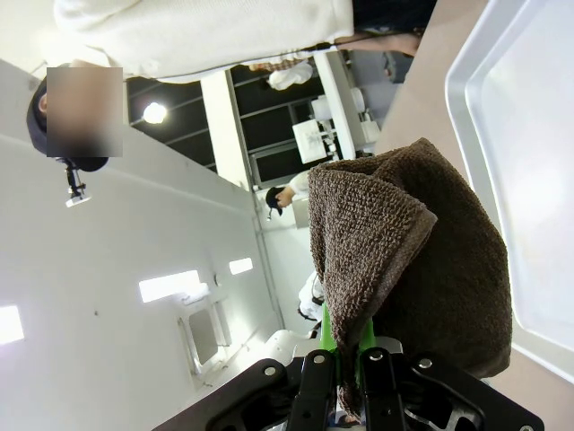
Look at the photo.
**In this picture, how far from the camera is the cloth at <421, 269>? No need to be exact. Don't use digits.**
Thirteen centimetres.

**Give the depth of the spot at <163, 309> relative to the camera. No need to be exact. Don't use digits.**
Two hundred sixty-seven centimetres.

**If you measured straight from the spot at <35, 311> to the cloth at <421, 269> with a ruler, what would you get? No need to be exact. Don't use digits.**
One hundred ninety-seven centimetres.

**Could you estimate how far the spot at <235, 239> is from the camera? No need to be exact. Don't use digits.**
Four hundred eighty centimetres.

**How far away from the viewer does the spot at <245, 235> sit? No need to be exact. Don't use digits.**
Five hundred twenty-three centimetres.

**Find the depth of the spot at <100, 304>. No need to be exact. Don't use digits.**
One hundred ninety-six centimetres.

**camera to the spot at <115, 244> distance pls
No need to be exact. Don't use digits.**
Two hundred twenty-nine centimetres.

